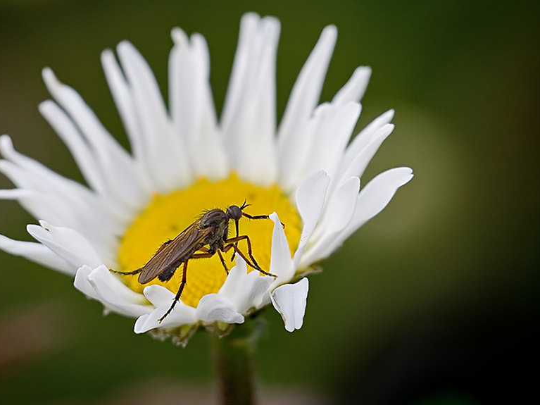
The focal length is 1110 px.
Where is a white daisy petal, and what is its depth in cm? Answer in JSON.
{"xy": [252, 101], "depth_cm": 9.4}
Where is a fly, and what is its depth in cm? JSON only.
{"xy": [198, 248], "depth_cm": 8.1}
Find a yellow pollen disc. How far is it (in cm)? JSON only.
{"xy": [191, 210], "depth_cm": 9.2}
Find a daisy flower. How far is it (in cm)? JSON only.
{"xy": [201, 182], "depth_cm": 9.5}
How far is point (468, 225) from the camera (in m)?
0.125
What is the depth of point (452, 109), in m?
0.132
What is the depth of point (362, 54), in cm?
13.5
